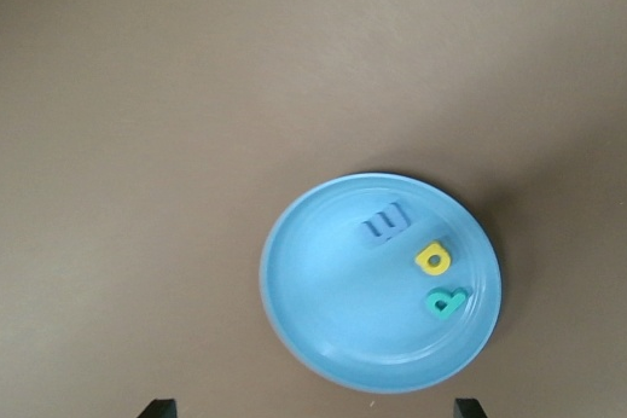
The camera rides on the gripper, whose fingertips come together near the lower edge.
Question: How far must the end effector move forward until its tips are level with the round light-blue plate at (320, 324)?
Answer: 25.4 centimetres

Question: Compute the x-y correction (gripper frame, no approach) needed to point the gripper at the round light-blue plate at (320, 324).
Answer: left by 1.4 centimetres; down by 4.3 centimetres

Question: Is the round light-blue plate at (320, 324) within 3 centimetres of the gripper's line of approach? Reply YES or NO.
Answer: NO

